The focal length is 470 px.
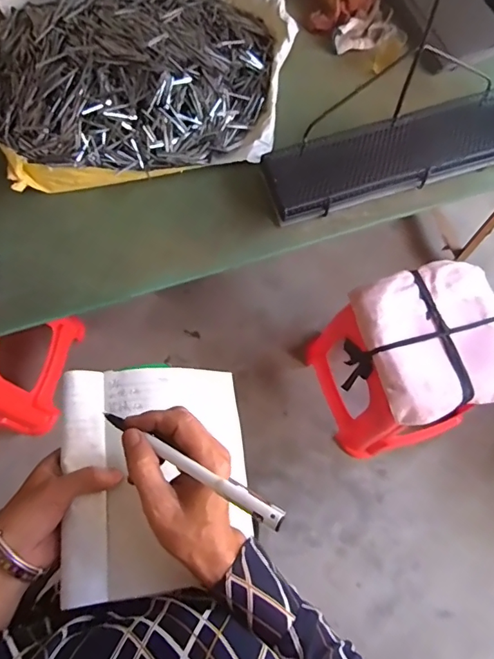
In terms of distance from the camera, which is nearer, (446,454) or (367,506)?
(367,506)

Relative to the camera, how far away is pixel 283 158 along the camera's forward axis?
98.6cm

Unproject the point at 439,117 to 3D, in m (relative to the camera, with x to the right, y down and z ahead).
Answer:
(0.428, -0.471, 1.037)

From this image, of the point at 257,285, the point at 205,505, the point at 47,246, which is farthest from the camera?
the point at 257,285

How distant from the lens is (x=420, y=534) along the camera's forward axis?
52.03 inches

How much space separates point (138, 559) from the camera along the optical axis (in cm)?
41.4

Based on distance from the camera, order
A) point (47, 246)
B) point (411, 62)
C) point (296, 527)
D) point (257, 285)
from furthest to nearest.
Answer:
point (257, 285) → point (296, 527) → point (47, 246) → point (411, 62)

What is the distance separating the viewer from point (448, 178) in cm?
100.7

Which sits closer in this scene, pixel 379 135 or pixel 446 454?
pixel 379 135

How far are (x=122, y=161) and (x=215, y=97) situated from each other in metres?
0.25

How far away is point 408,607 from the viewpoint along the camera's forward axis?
129.9 centimetres

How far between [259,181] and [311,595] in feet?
3.62

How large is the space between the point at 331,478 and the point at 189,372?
104.2cm

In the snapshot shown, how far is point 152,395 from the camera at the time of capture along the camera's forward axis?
0.46 m

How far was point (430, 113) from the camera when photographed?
1.01 m

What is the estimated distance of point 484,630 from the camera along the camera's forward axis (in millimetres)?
1368

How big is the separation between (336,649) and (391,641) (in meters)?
1.13

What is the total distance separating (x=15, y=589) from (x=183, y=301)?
4.024 feet

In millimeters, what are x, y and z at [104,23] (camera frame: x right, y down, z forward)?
(-306, -658, 1000)

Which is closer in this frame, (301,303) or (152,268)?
(152,268)

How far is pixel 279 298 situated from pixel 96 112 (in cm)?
85.3

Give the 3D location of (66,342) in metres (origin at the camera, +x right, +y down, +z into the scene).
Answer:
(-0.563, 0.040, 1.461)

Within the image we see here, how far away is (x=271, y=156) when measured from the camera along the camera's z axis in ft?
3.27
